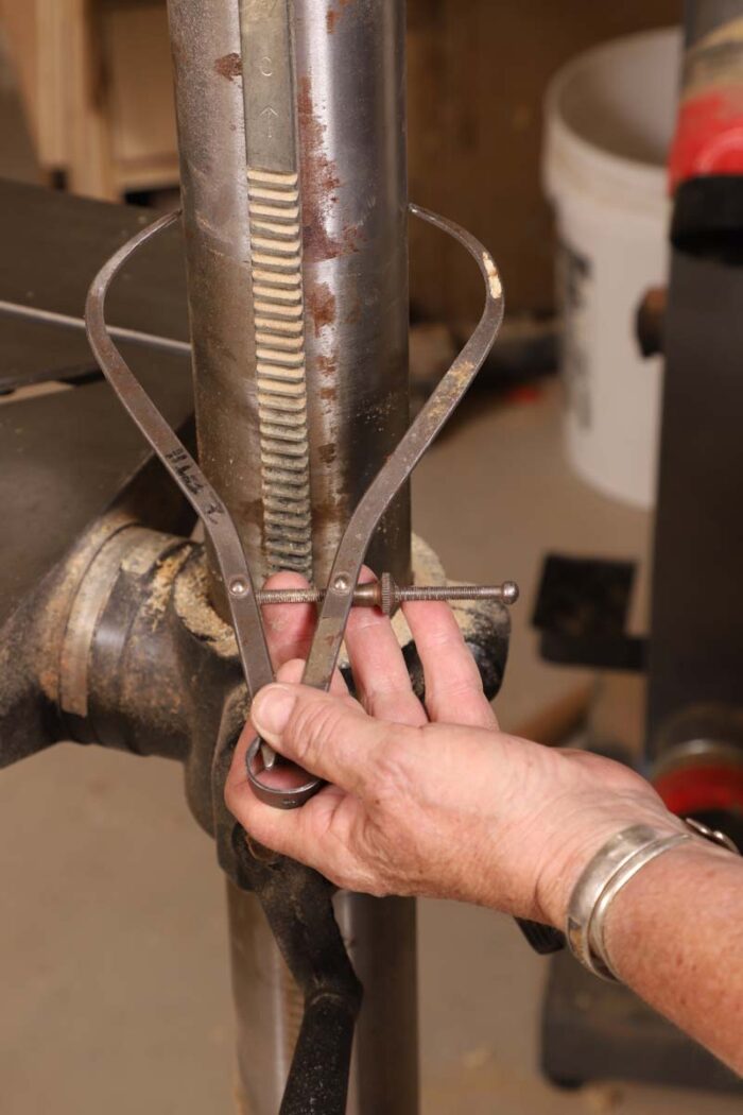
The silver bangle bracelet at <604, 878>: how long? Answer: From one end to the other, the silver bangle bracelet at <604, 878> is roughly 0.2 ft.
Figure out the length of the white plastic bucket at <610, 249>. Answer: The longest side of the white plastic bucket at <610, 249> is approximately 1.5 ft.
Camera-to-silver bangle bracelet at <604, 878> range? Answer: The range from the camera to the silver bangle bracelet at <604, 878> is 2.7 ft.
